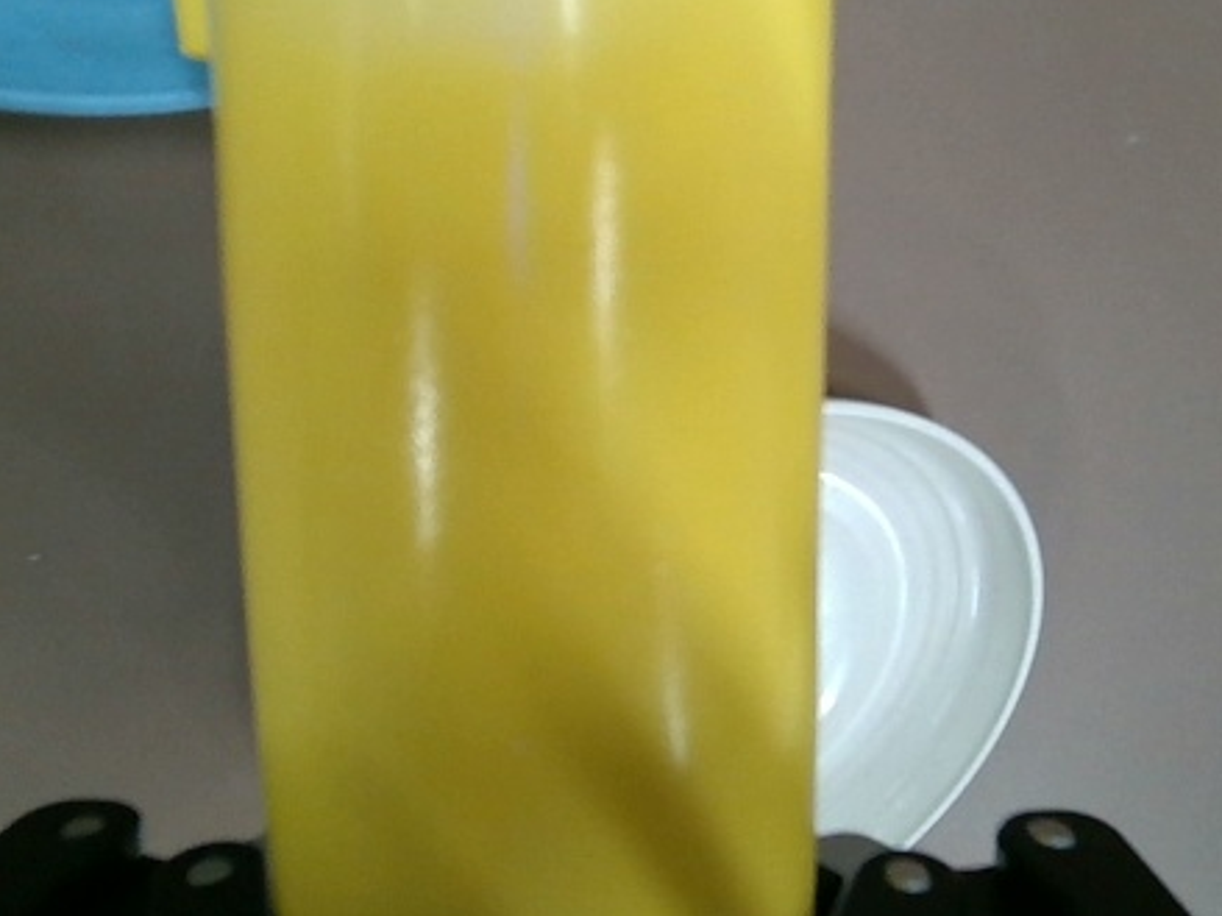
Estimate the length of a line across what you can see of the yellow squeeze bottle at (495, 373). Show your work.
Physical size ≈ 4.7 cm
Edges: (232, 373), (819, 373)
Size in pixels = 819 − 232 = 587 px
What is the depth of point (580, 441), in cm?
7.6
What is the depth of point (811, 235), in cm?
8.6
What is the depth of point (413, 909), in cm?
8.2
